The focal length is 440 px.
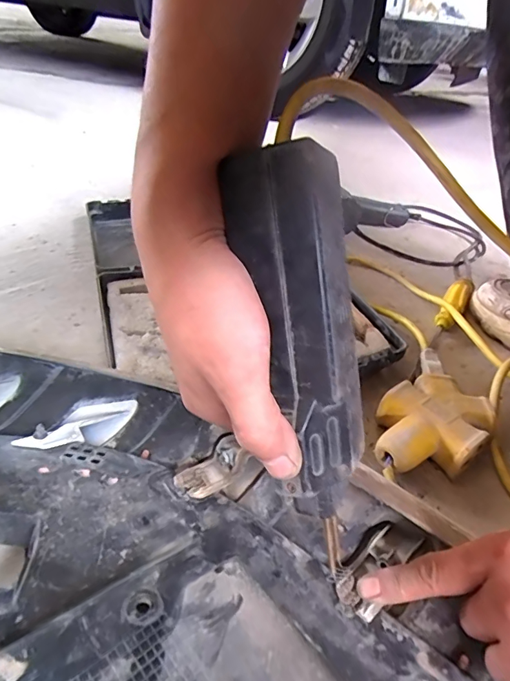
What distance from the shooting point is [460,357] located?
497 millimetres

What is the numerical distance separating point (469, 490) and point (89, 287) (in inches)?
18.39

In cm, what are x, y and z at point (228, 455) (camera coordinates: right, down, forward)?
(-1.8, 8.1, 31.0)

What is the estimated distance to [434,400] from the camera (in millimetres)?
379

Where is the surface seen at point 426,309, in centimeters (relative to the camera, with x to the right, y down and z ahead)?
(22.5, -4.1, 57.7)

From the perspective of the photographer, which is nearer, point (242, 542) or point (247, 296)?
point (247, 296)

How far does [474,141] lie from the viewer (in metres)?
2.201

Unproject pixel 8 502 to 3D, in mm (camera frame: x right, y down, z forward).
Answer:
(-150, 99, 267)

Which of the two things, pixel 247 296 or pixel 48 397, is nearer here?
pixel 247 296

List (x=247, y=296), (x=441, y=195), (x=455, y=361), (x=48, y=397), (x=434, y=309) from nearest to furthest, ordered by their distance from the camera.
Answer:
(x=247, y=296)
(x=48, y=397)
(x=455, y=361)
(x=434, y=309)
(x=441, y=195)

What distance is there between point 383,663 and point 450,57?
5.090 ft

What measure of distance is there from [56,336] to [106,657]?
339mm

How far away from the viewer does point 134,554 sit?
25.9cm

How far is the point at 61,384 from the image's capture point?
14.00 inches

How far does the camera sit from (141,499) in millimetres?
283

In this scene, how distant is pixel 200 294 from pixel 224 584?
166mm

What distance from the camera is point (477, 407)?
0.377m

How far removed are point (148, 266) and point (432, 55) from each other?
144.2 cm

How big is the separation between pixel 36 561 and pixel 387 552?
20.3 cm

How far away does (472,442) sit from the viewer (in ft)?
1.123

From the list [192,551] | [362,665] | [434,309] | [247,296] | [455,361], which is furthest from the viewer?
[434,309]

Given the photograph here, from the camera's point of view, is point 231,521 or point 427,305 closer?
point 231,521

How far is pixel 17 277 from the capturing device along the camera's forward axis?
541 millimetres
